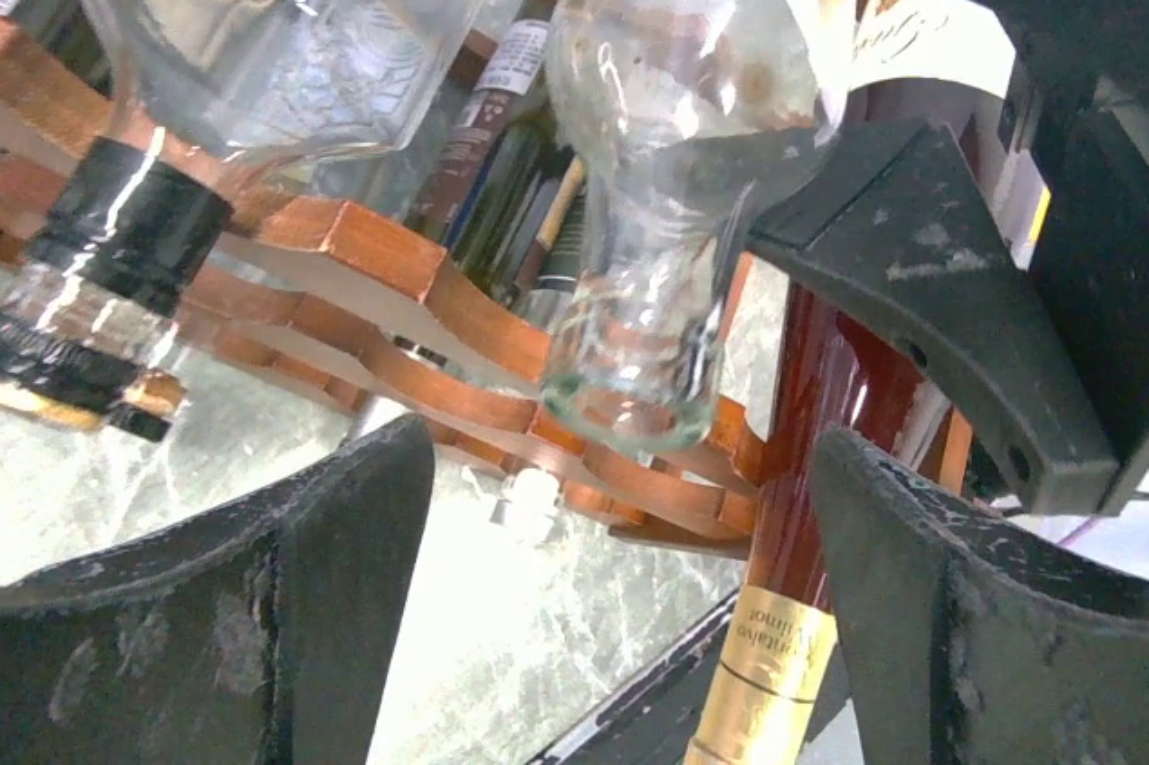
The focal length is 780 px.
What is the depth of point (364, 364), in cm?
28.9
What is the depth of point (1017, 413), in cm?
14.3
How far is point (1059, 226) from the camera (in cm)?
14.7
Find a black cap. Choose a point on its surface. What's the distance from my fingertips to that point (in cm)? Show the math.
Where the fingertips would meet: at (620, 427), depth ≈ 14.9 cm
Black cap: at (134, 217), depth ≈ 15.7 cm
Forward = object depth − fingertip depth = 15.7 − 14.9 = 0.8 cm
Right of the fingertips ≈ -9.9 cm
Down from the fingertips ≈ -4.1 cm
Straight-line distance = √(forward² + right² + down²) = √(0.8² + (-9.9)² + (-4.1)²) = 10.7 cm
